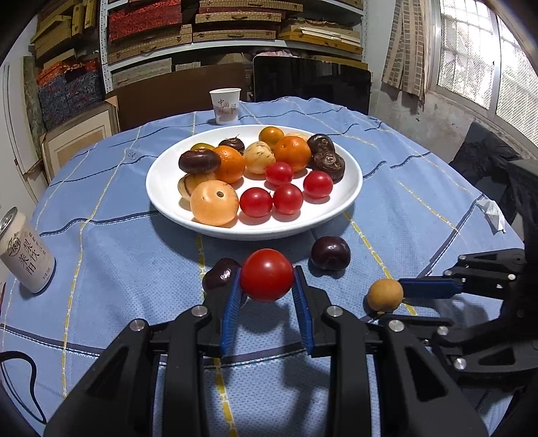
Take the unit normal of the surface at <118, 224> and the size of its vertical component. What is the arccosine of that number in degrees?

0 deg

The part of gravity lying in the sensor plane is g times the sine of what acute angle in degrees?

46 deg

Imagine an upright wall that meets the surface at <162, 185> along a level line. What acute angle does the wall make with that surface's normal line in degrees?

49 deg

